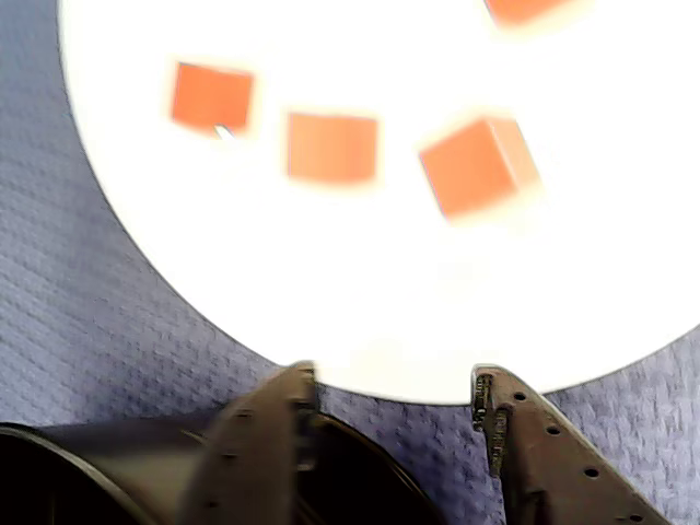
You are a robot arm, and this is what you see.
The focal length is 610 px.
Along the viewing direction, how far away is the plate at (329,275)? Roughly 7.3 inches.
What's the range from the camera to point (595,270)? Roughly 6.1 inches.
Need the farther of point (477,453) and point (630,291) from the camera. Point (477,453).
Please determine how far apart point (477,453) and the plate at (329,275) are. Roughly 2.8 inches.
